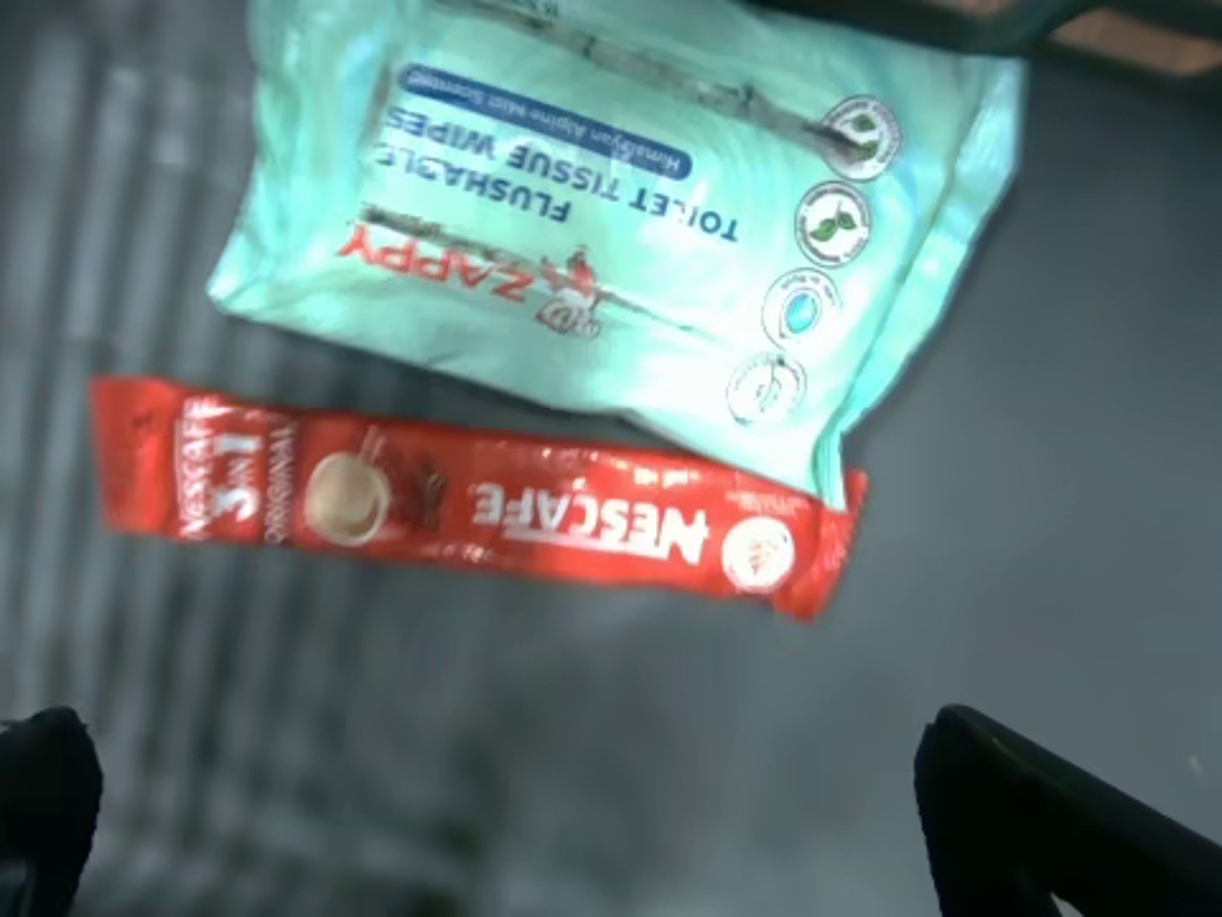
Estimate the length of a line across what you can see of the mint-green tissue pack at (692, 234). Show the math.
True size ≈ 12.9 cm
Opposite edges: (257, 142), (949, 289)
Size in the image = √((949 − 257)² + (289 − 142)²) = 707 px
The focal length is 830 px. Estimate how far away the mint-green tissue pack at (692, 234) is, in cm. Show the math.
Depth = focal length × true size ÷ size in the image = 830 × 12.9 ÷ 707 = 15.1 cm
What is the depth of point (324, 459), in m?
0.169
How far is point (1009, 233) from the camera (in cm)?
16.0
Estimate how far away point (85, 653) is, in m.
0.188
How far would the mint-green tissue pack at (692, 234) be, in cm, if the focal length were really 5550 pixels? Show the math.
Depth = focal length × true size ÷ size in the image = 5550 × 12.9 ÷ 707 = 101.3 cm
